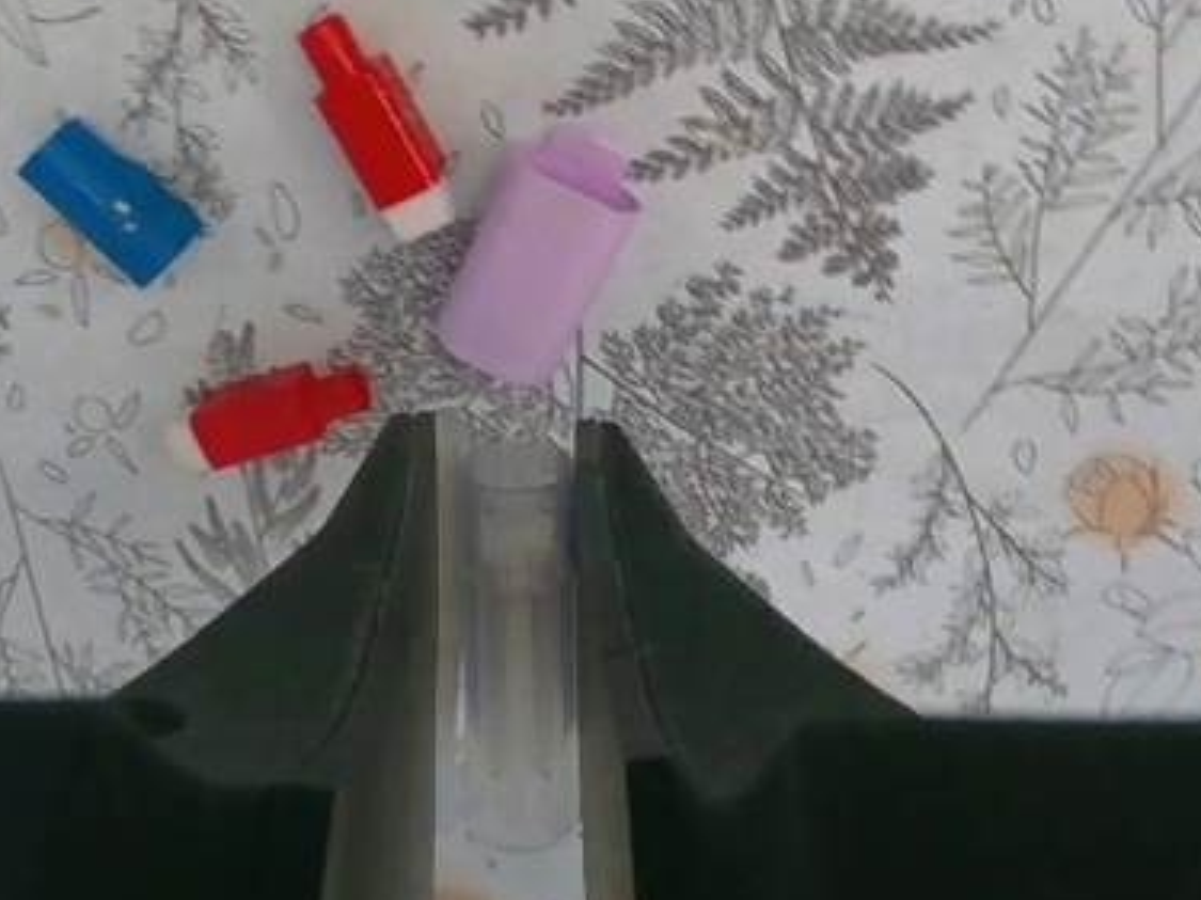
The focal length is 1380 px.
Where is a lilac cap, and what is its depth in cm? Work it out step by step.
Pixel: (565, 206)
Endpoints: (484, 368), (598, 139)
Span in pixels = √((598 - 484)² + (368 - 139)²) = 256 px
True span ≈ 4.5 cm
Depth = focal length · true span / span in pixels = 1380 · 4.5 / 256 = 24.3 cm
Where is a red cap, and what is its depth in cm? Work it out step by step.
Pixel: (264, 414)
Endpoints: (191, 435), (370, 384)
Span in pixels = √((370 - 191)² + (435 - 384)²) = 186 px
True span ≈ 3.6 cm
Depth = focal length · true span / span in pixels = 1380 · 3.6 / 186 = 26.7 cm
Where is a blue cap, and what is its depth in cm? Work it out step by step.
Pixel: (104, 187)
Endpoints: (49, 141), (177, 258)
Span in pixels = √((177 - 49)² + (258 - 141)²) = 173 px
True span ≈ 3.0 cm
Depth = focal length · true span / span in pixels = 1380 · 3.0 / 173 = 23.9 cm
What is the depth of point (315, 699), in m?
0.075
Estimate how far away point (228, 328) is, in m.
0.267
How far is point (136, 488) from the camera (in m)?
0.284
